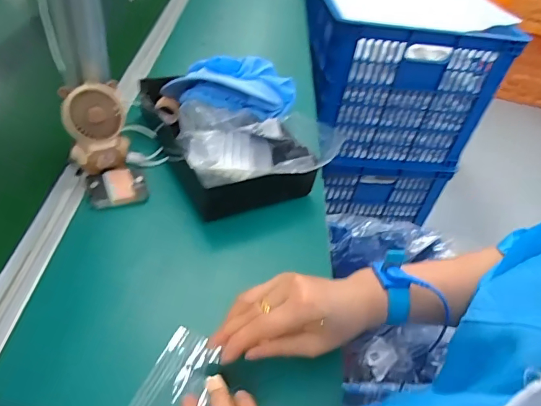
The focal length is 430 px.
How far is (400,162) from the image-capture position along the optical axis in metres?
1.216

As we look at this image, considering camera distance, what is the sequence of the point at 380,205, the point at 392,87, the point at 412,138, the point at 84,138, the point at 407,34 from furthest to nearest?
the point at 380,205 → the point at 412,138 → the point at 392,87 → the point at 407,34 → the point at 84,138

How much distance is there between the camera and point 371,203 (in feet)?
4.326

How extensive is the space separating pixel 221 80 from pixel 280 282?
0.993 ft

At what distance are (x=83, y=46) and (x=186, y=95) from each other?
131 mm

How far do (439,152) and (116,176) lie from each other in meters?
0.953

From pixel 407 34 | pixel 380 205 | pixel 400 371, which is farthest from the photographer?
pixel 380 205

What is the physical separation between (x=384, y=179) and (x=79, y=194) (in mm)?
931

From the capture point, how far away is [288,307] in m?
0.350

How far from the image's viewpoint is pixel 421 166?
1223 mm

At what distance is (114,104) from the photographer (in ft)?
1.661

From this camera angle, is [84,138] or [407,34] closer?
[84,138]

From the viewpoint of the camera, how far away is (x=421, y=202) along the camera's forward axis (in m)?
1.310

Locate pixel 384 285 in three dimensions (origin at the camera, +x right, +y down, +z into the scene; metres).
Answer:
(0.104, 0.075, 0.389)

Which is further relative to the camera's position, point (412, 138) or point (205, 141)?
point (412, 138)

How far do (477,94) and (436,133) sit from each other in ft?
0.453

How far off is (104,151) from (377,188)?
3.017 feet

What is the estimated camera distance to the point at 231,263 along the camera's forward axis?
0.541 metres

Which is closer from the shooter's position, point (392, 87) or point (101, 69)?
point (101, 69)

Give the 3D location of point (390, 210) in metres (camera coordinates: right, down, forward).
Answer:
(0.377, 0.024, 1.339)

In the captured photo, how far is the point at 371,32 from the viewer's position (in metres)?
0.937

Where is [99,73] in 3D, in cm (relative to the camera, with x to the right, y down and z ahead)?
(-20.7, -15.6, 51.8)

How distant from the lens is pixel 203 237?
21.05 inches
